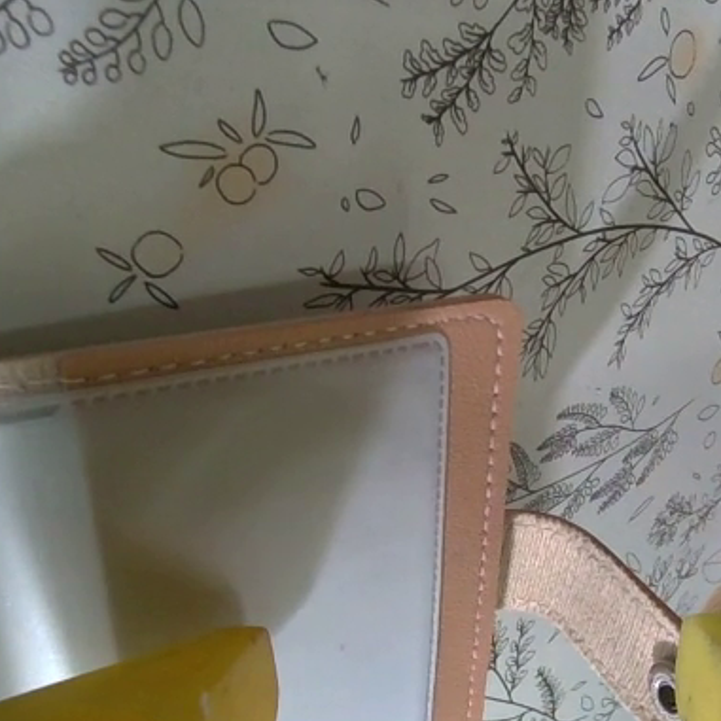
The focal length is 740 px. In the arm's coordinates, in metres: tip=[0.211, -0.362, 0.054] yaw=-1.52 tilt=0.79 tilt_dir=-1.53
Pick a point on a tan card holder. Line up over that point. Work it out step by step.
Tan card holder: pixel (475, 502)
Where the gripper would land: (368, 577)
Error right in the image ~ 0.018 m
Error up in the image ~ 0.006 m
Image right, in the arm's axes = (cos(yaw), sin(yaw)) = (cos(-1.52), sin(-1.52)) = (0.051, -0.999)
Image up, in the arm's axes = (-sin(yaw), cos(yaw)) = (0.999, 0.051)
Move = error right * image right + error up * image up = 0.018 * (0.051, -0.999) + 0.006 * (0.999, 0.051) = (0.007, -0.018) m
Goal = tip + move = (0.211, -0.362) + (0.007, -0.018) = (0.218, -0.380) m
Length of the move = sqrt(0.007**2 + (-0.018)**2) = 0.019 m
Lined up before moving (within 0.02 m)? 0.019 < 0.02, so yes
